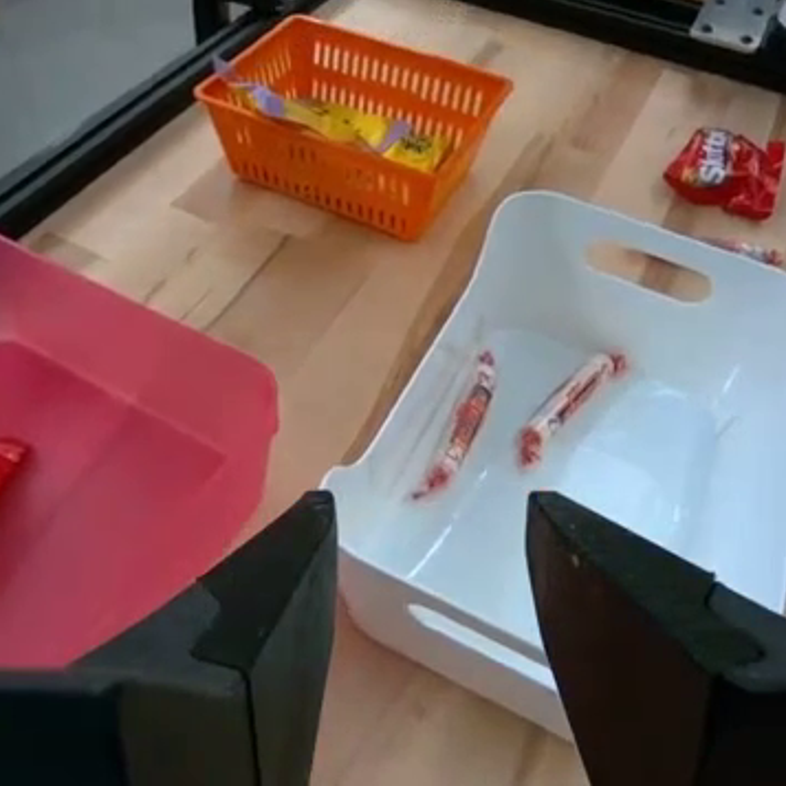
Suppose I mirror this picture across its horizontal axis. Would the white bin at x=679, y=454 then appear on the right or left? right
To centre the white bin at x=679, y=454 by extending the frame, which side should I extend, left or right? right
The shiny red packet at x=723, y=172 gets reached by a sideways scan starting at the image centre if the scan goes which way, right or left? right
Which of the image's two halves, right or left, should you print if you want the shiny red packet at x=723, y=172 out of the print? left
